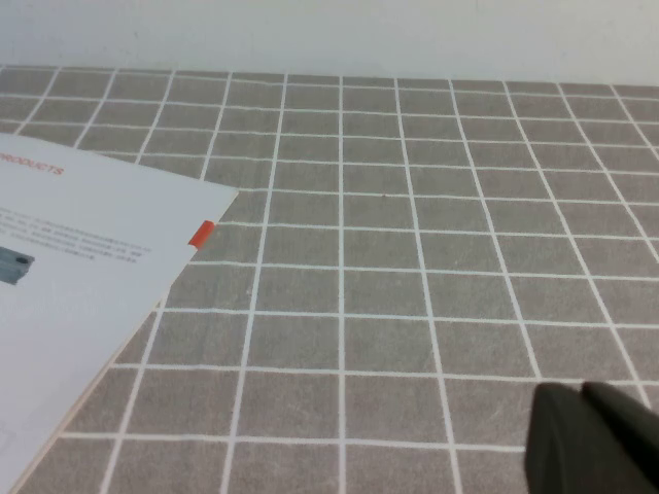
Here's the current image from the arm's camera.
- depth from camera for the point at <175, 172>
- 0.439 m
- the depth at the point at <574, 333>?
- 0.341 m
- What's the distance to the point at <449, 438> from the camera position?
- 0.286 m
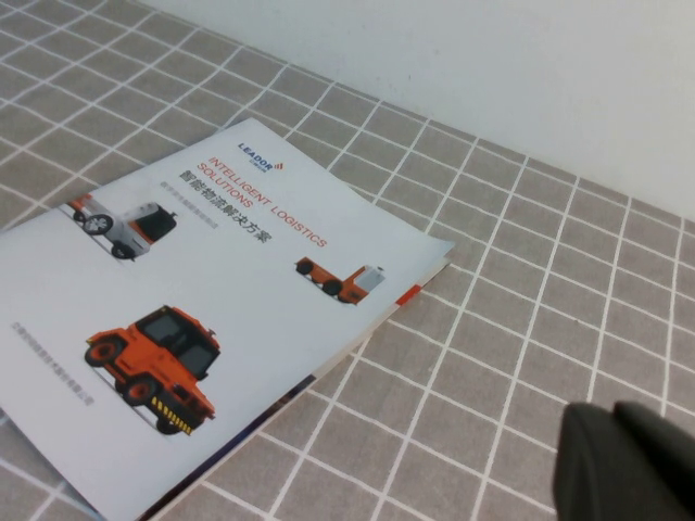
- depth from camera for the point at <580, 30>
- 0.522 m
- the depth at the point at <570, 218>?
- 0.569 m
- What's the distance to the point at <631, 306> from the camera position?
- 0.509 m
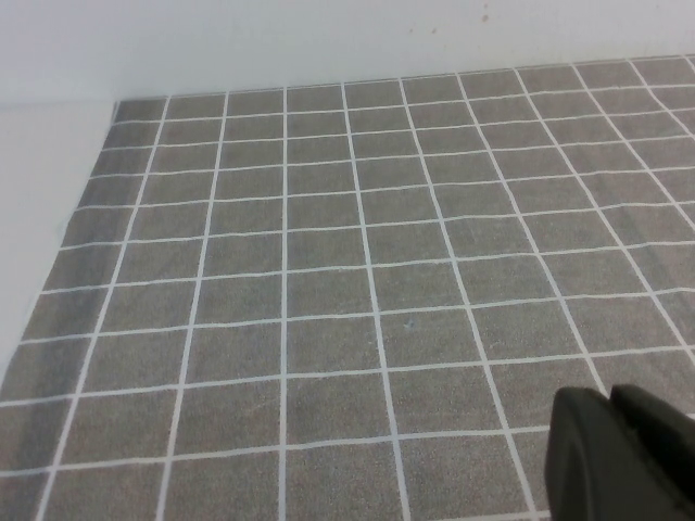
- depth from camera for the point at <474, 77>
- 0.598 m
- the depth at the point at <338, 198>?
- 0.455 m
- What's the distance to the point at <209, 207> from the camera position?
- 0.450 m
